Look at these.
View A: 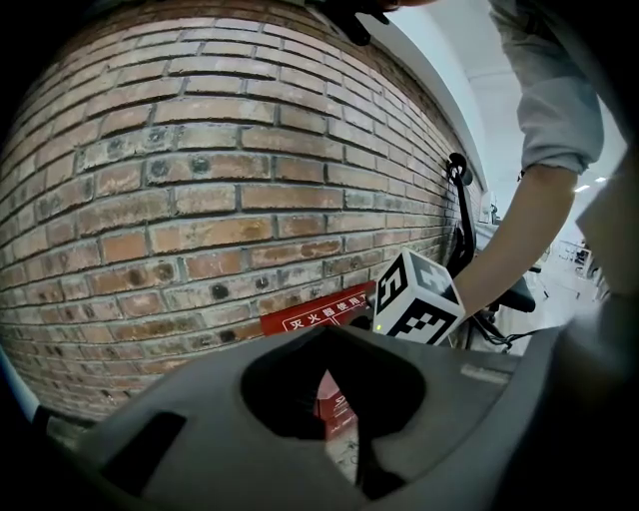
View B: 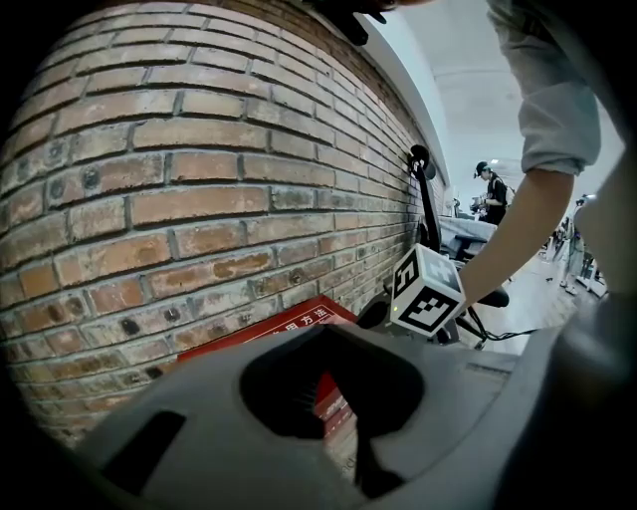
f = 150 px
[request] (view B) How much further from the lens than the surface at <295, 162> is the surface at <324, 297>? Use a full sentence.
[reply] The depth gap between the surface at <295, 162> and the farther surface at <324, 297> is 10.1 cm.
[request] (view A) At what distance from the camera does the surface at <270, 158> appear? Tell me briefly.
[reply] The surface at <270, 158> is at a depth of 25.8 cm.
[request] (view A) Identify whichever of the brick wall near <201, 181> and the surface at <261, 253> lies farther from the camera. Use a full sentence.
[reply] Of the brick wall near <201, 181> and the surface at <261, 253>, the camera is farther from the surface at <261, 253>.
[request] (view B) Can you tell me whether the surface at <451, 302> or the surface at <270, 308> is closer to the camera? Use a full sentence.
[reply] The surface at <451, 302> and the surface at <270, 308> differ in depth, and the closer of them is the surface at <451, 302>.
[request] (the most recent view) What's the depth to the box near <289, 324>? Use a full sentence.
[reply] In camera coordinates, the box near <289, 324> has a depth of 29.3 cm.
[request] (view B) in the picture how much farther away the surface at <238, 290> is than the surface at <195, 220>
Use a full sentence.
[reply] The extra depth of the surface at <238, 290> over the surface at <195, 220> is 7.2 cm.
